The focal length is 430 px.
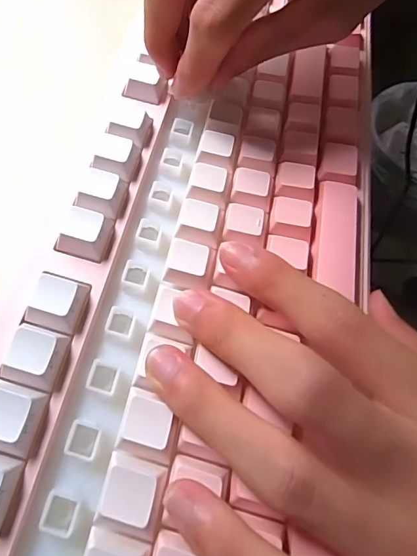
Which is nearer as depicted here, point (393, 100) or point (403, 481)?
point (403, 481)

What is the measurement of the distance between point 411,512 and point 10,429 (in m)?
0.113

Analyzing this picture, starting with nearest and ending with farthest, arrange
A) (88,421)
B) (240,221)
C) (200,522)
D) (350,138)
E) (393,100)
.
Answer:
(200,522)
(88,421)
(240,221)
(350,138)
(393,100)

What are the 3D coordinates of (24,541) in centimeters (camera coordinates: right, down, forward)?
(-5.4, 7.1, 14.1)

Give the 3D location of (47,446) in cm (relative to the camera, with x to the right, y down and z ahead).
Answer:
(-5.2, 4.9, 14.8)

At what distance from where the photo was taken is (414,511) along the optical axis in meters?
0.139

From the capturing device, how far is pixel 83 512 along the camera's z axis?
15.1 centimetres

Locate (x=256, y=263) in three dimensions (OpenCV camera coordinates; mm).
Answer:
(17, -8, 161)

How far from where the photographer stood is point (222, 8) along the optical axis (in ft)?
0.443

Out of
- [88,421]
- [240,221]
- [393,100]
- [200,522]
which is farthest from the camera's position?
[393,100]

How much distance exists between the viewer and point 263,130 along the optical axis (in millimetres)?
196

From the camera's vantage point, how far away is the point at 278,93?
0.205 meters

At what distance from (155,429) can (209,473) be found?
0.020 m

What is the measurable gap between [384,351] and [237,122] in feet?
0.361

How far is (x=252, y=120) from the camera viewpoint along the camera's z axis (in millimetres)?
199

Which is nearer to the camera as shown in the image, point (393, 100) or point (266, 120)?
point (266, 120)

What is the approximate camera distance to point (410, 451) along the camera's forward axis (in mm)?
140

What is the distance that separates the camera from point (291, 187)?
0.188 m

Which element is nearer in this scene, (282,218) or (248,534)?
(248,534)

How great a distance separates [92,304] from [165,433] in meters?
0.049

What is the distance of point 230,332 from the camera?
14.7 centimetres

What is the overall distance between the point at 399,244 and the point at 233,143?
1010 millimetres

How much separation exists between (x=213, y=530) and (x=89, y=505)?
4.3cm
